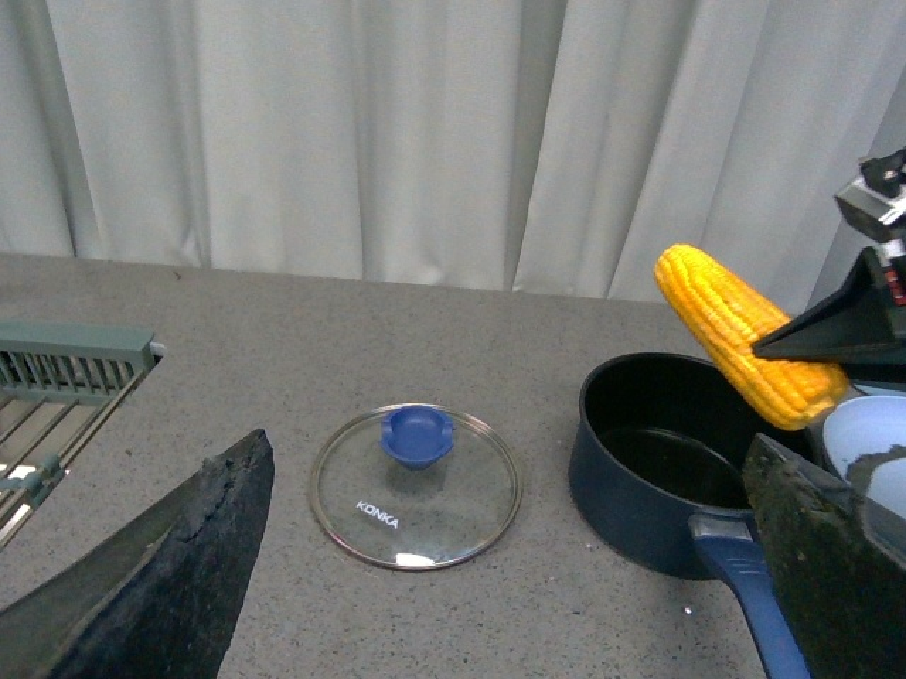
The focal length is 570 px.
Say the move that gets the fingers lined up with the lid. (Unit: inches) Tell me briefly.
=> Move 1.5 inches to the left and 10.2 inches down to align with the lid.
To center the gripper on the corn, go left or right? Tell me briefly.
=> Pretty sure it's right.
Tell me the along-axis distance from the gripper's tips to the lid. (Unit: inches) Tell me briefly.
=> Approx. 10.4 inches.
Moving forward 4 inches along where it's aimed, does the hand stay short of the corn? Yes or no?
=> yes
